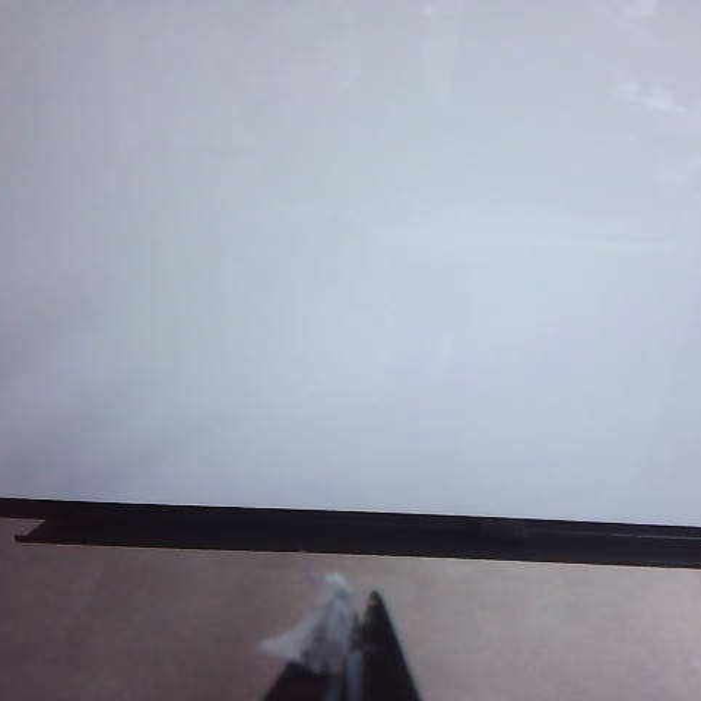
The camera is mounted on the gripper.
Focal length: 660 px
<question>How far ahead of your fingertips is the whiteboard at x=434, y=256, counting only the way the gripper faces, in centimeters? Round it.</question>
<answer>Around 30 centimeters to go.</answer>
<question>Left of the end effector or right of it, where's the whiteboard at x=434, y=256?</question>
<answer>Confirmed: right.</answer>
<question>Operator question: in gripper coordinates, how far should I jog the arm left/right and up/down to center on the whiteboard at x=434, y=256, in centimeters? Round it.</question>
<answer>The gripper should go 1 centimeter to the right and 6 centimeters down.</answer>
